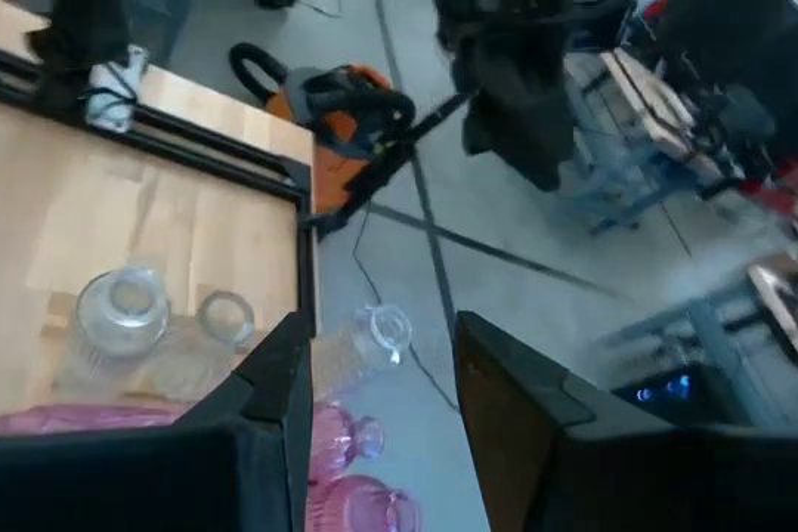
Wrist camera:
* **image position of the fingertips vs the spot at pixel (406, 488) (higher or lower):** Higher
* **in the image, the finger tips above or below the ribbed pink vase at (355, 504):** Above
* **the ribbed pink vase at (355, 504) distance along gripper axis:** 5.3 inches
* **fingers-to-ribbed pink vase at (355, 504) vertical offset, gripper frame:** Down 7.7 inches
